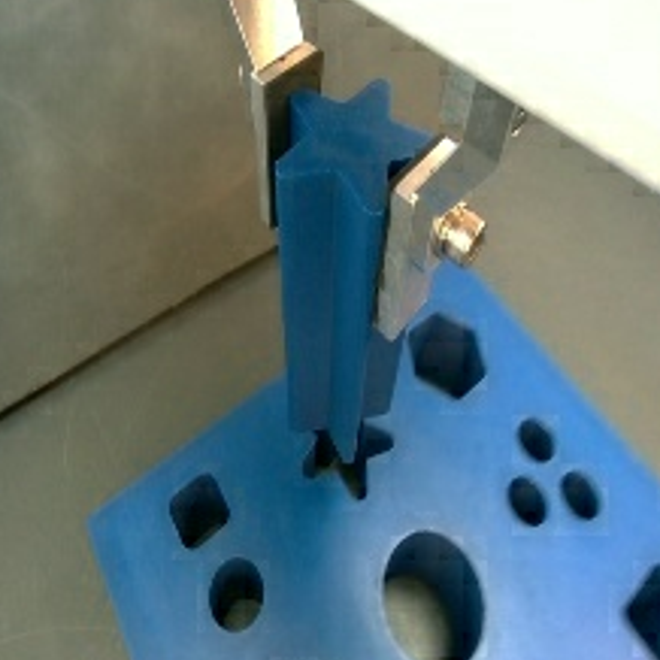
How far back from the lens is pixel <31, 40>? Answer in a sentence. Seen from the camera, pixel <31, 40> lies at a depth of 26.2 cm.
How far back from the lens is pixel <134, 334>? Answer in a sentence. Seen from the camera, pixel <134, 334> lies at a depth of 30.9 cm.
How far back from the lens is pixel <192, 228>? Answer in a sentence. Seen from the camera, pixel <192, 228> lies at a depth of 32.0 cm.
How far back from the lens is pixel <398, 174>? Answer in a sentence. Seen from the camera, pixel <398, 174> lies at a depth of 11.4 cm.
